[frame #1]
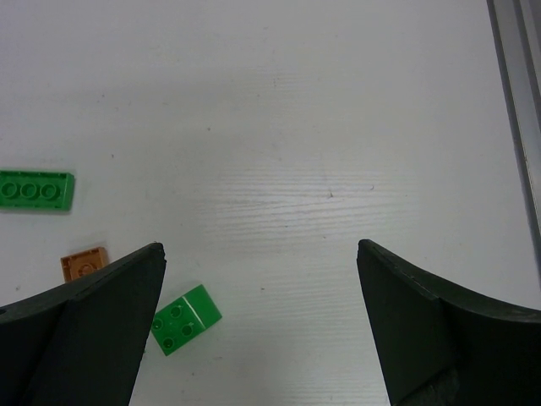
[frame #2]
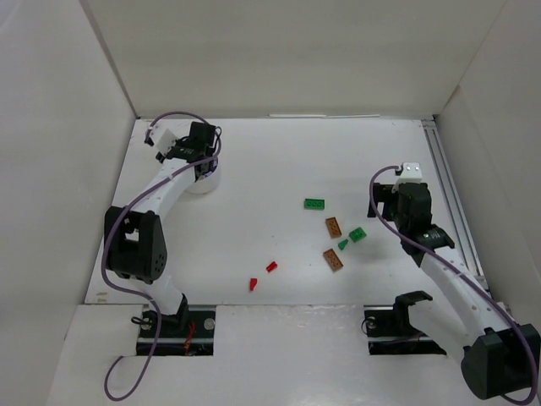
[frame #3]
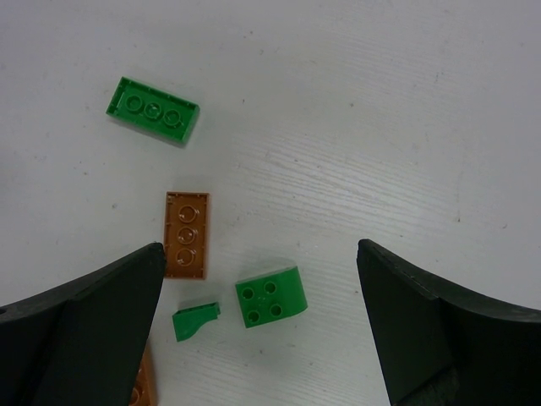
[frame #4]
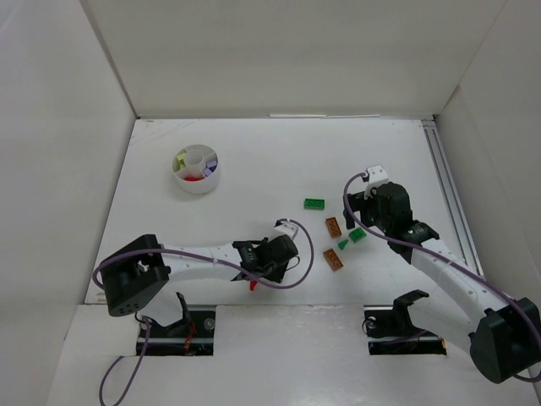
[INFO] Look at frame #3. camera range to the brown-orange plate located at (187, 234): 248 mm
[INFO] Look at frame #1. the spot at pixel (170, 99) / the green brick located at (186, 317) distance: 190 mm
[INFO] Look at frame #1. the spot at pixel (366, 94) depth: 312 mm
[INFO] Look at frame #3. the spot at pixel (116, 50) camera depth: 268 mm
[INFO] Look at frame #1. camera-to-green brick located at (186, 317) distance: 248 mm
